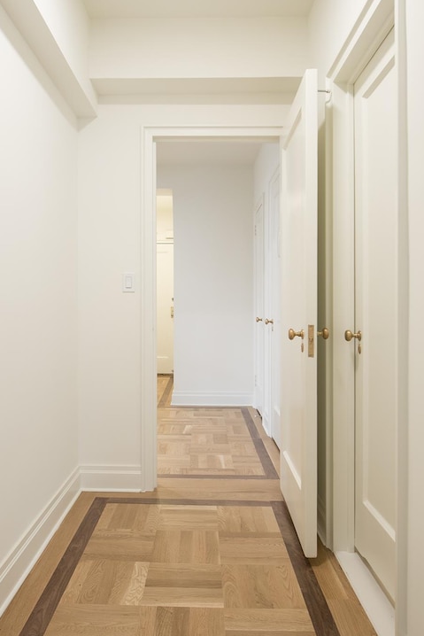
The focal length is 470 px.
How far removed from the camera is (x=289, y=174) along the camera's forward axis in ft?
7.81

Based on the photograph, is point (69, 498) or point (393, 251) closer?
point (393, 251)

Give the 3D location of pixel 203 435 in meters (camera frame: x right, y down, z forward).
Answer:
(-0.07, 0.92, 3.73)

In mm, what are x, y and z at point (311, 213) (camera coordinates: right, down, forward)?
(387, -409, 1877)

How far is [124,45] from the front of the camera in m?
2.40

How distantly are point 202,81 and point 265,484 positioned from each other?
2228 millimetres

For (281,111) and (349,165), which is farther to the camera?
(281,111)

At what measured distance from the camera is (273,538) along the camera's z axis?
2.11 meters

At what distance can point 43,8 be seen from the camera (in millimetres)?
1669

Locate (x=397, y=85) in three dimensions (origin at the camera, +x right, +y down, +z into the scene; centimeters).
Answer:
(50, -63, 130)

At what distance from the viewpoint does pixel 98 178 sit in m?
2.55

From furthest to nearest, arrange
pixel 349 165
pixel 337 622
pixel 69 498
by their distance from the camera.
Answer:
pixel 69 498
pixel 349 165
pixel 337 622

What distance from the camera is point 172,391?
5.67 m

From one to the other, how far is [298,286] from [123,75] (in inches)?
55.5

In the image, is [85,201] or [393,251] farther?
[85,201]

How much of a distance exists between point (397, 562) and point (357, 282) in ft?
3.27

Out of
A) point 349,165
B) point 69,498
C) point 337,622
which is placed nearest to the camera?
point 337,622

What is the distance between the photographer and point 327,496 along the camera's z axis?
206 cm

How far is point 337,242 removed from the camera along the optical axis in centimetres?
198

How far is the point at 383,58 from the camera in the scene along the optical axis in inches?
64.6

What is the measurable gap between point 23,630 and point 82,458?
3.81 feet

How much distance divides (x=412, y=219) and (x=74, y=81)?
1.69m

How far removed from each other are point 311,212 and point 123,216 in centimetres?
112
